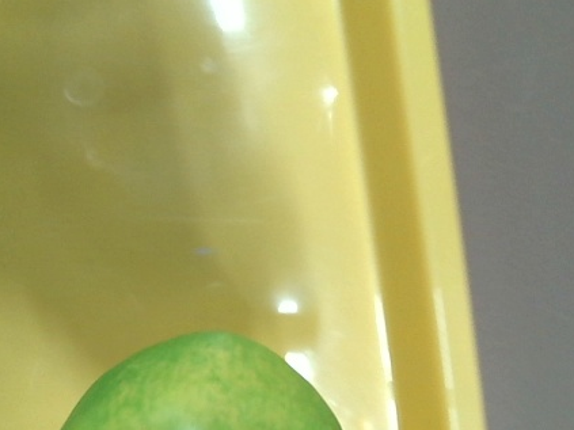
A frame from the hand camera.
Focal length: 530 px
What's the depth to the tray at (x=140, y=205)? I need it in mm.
It's about 208 millimeters away.
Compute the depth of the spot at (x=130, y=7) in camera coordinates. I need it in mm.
Approximately 213 millimeters.
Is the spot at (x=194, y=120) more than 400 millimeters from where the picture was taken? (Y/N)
N
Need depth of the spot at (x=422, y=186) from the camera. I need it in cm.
Its depth is about 20.2 centimeters.
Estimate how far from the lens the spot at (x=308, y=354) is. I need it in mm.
It's 213 millimeters away.
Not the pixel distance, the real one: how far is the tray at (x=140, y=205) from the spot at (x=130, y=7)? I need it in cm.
Roughly 8.0 centimeters.
